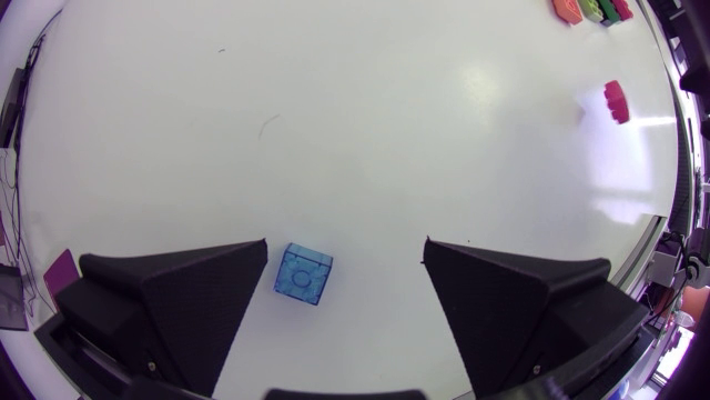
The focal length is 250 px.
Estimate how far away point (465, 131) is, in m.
0.165
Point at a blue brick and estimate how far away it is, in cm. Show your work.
Location: (304, 276)
Opposite edges: (279, 266), (326, 282)
Apparent size = √((326 - 279)² + (282 - 266)²) = 50 px
Real size ≈ 3.1 cm
Distance from the camera = focal length × real size / apparent size = 250 × 3.1 / 50 = 15.5 cm
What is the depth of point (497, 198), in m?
0.166
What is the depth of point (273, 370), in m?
0.173
